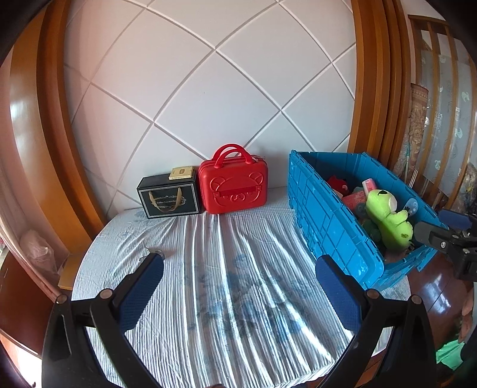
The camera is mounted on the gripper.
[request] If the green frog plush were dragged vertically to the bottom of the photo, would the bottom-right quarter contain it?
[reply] yes
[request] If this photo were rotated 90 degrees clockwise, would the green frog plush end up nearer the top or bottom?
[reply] bottom
